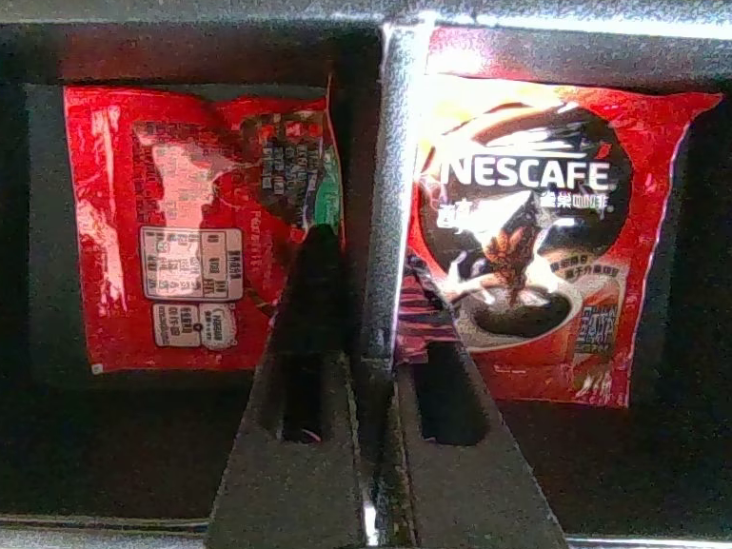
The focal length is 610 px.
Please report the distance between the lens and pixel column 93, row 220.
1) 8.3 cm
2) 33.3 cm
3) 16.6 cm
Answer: 3
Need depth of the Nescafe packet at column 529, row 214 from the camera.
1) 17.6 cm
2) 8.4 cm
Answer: 1
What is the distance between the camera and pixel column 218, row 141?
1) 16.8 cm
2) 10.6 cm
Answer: 1
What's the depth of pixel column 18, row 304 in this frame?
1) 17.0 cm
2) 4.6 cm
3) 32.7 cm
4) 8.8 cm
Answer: 1
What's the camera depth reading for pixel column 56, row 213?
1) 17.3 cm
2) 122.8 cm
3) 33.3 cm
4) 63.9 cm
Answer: 1
